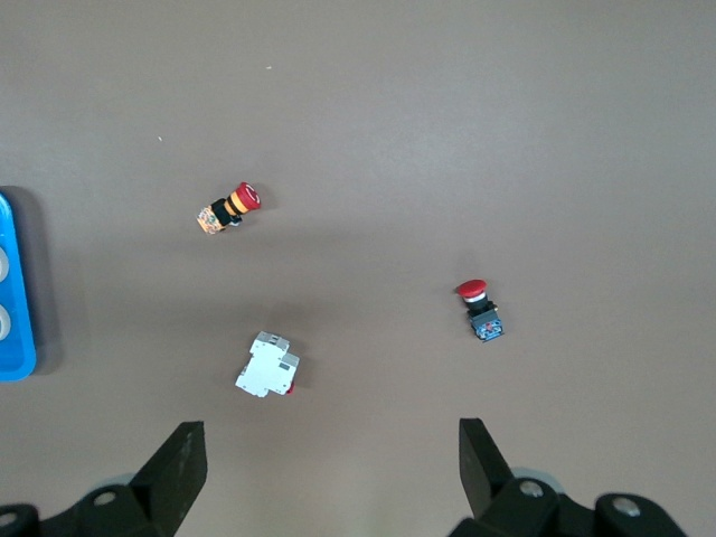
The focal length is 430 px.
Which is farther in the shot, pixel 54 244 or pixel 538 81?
pixel 54 244

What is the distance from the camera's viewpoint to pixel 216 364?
24.20 inches

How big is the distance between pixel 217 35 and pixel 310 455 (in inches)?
23.11

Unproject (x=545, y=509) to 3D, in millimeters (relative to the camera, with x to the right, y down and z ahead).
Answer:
(42, 54, 97)

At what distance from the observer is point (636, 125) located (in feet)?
1.804

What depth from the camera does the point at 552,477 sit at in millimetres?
646

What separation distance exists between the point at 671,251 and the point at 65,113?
820 millimetres

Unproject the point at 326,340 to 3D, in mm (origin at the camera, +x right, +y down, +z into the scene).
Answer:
(-48, 99, 607)

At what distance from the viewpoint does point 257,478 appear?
0.649 m

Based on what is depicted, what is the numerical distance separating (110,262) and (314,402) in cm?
34.4

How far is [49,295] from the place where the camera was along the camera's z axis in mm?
596

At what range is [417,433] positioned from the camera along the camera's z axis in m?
0.634

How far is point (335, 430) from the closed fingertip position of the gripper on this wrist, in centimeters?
50.2

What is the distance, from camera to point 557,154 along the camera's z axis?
21.94 inches

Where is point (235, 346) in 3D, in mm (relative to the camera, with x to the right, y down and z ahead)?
(-176, 107, 609)

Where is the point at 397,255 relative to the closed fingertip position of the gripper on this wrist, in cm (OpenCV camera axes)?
(6.1, -7.9, 42.0)

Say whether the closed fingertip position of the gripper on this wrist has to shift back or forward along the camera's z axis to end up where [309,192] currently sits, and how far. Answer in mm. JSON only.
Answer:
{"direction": "forward", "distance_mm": 405}

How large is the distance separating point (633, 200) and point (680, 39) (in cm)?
19.9

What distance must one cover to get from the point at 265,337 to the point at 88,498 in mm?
493

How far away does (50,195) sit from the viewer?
1.869ft

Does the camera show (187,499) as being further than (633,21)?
No

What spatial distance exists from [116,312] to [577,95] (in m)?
0.679

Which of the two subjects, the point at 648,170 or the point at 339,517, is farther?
the point at 339,517

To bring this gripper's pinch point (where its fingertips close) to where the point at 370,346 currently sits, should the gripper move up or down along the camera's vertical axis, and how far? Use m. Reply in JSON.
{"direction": "down", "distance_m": 0.047}

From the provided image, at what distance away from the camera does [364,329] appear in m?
0.604

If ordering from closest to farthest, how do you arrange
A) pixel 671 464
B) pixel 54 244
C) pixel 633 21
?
pixel 633 21 < pixel 54 244 < pixel 671 464

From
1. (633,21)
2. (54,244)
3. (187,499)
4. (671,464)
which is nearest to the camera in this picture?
(187,499)
